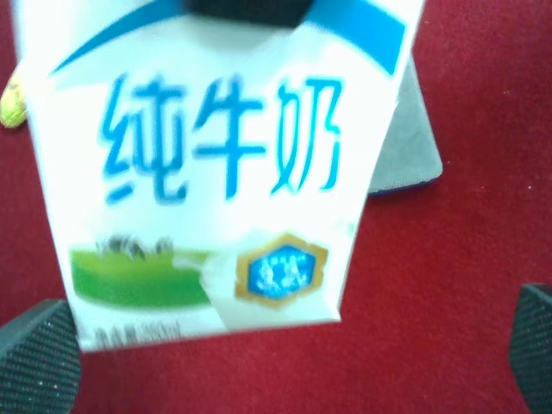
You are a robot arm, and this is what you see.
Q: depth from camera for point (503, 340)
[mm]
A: 340
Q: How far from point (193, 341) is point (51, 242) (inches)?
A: 5.3
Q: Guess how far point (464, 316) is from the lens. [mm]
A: 346
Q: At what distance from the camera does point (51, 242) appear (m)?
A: 0.400
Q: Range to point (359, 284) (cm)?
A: 35.9
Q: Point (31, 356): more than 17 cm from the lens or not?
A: No.
